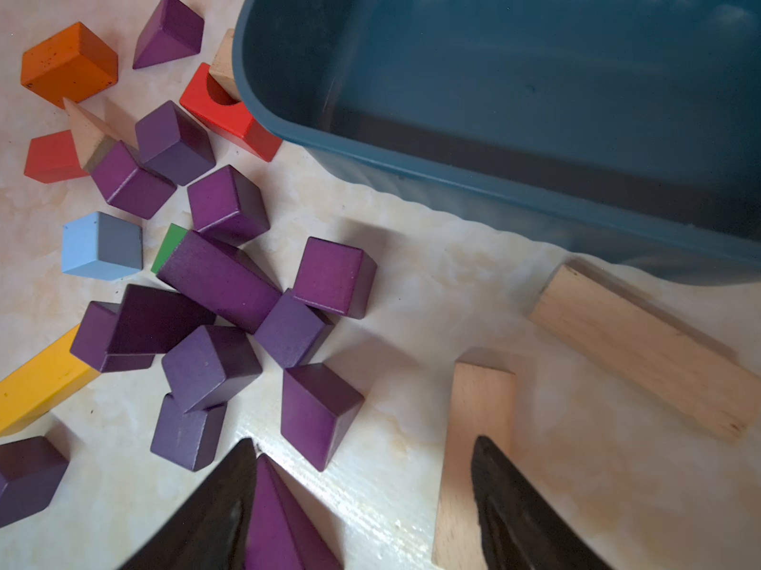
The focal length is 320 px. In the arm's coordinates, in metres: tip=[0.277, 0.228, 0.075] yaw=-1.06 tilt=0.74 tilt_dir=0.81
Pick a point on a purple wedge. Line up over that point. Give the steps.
Purple wedge: at (272, 513)
Going straight down, the gripper lands at: (396, 417)
Offset right in the image ≈ -0.058 m
Offset up in the image ≈ -0.041 m
Image right, in the arm's axes = (cos(yaw), sin(yaw)) = (cos(-1.06), sin(-1.06)) = (0.489, -0.872)
Image up, in the arm's axes = (-sin(yaw), cos(yaw)) = (0.872, 0.489)
Move = offset right · image right + offset up · image up = -0.058 · (0.489, -0.872) + (-0.041) · (0.872, 0.489) = (-0.064, 0.031) m
Target = tip + move = (0.277, 0.228) + (-0.064, 0.031) = (0.213, 0.259) m
Distance to move = √((-0.064)² + 0.031²) = 0.071 m
Lined up before moving (within 0.02 m)? 0.071 ≥ 0.02, so no
